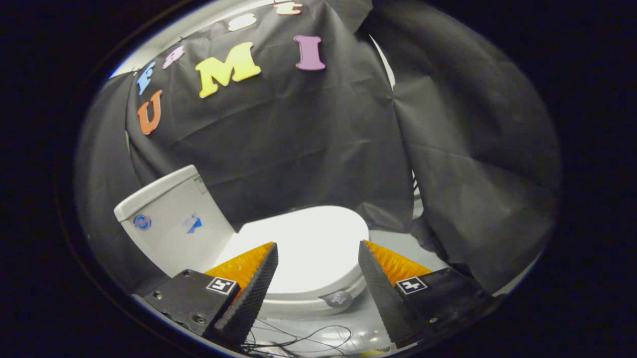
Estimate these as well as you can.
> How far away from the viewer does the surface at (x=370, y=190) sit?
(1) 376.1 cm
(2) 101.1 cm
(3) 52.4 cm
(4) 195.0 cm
2
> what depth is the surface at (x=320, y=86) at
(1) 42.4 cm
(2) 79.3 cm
2
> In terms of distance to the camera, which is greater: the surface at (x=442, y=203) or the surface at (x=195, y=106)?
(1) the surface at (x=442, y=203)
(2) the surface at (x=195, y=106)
2
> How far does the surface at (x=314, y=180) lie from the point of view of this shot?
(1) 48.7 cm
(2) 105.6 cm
2
